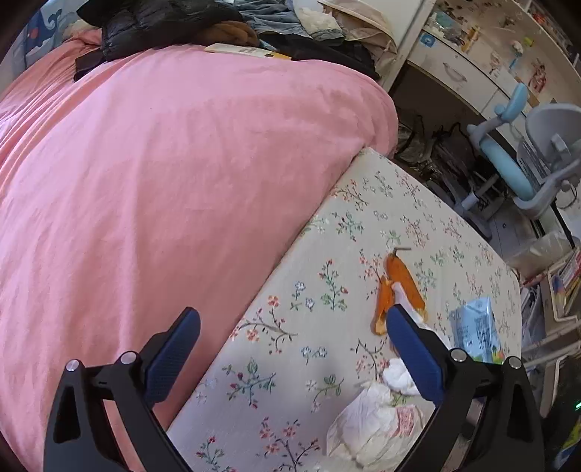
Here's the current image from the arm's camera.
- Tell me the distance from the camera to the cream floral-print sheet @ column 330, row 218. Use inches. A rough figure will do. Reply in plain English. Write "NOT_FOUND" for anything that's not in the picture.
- The depth is 10 in.
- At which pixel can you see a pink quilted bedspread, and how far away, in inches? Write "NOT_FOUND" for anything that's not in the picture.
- column 162, row 162, 7 in
